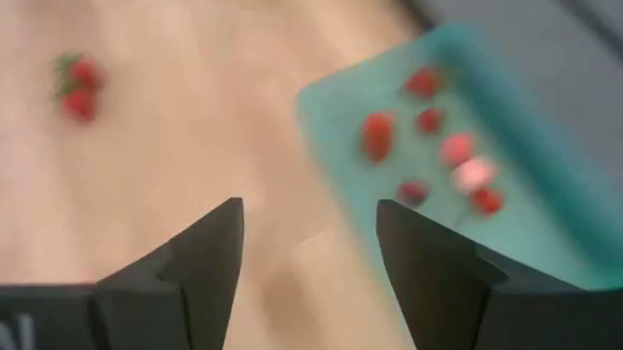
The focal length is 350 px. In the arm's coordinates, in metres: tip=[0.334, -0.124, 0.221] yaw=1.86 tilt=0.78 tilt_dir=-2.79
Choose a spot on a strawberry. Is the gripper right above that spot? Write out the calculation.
Strawberry: at (78, 102)
Spot straight below the gripper: (308, 281)
Gap right in the image ≈ -0.243 m
Gap up in the image ≈ 0.179 m
Image right, in the arm's axes = (cos(yaw), sin(yaw)) = (cos(1.86), sin(1.86)) = (-0.285, 0.958)
Image up, in the arm's axes = (-sin(yaw), cos(yaw)) = (-0.958, -0.285)
Move = gap right × image right + gap up × image up = -0.243 × (-0.285, 0.958) + 0.179 × (-0.958, -0.285) = (-0.102, -0.284) m
Target = tip + move = (0.334, -0.124) + (-0.102, -0.284) = (0.232, -0.408) m
Distance to move = √((-0.102)² + (-0.284)²) = 0.302 m
Lined up (within 0.02 m)? 0.302 ≥ 0.02, so no
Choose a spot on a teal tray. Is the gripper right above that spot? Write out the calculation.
Teal tray: at (555, 228)
Spot straight below the gripper: (308, 281)
Gap right in the image ≈ 0.231 m
Gap up in the image ≈ 0.046 m
Image right, in the arm's axes = (cos(yaw), sin(yaw)) = (cos(1.86), sin(1.86)) = (-0.285, 0.958)
Image up, in the arm's axes = (-sin(yaw), cos(yaw)) = (-0.958, -0.285)
Move = gap right × image right + gap up × image up = 0.231 × (-0.285, 0.958) + 0.046 × (-0.958, -0.285) = (-0.110, 0.208) m
Target = tip + move = (0.334, -0.124) + (-0.110, 0.208) = (0.224, 0.084) m
Distance to move = √((-0.110)² + 0.208²) = 0.235 m
Lined up (within 0.02 m)? 0.235 ≥ 0.02, so no
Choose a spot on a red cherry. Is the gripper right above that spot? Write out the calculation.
Red cherry: at (379, 123)
Spot straight below the gripper: (308, 281)
Gap right in the image ≈ 0.067 m
Gap up in the image ≈ 0.133 m
Image right, in the arm's axes = (cos(yaw), sin(yaw)) = (cos(1.86), sin(1.86)) = (-0.285, 0.958)
Image up, in the arm's axes = (-sin(yaw), cos(yaw)) = (-0.958, -0.285)
Move = gap right × image right + gap up × image up = 0.067 × (-0.285, 0.958) + 0.133 × (-0.958, -0.285) = (-0.147, 0.026) m
Target = tip + move = (0.334, -0.124) + (-0.147, 0.026) = (0.187, -0.098) m
Distance to move = √((-0.147)² + 0.026²) = 0.149 m
Lined up (within 0.02 m)? 0.149 ≥ 0.02, so no
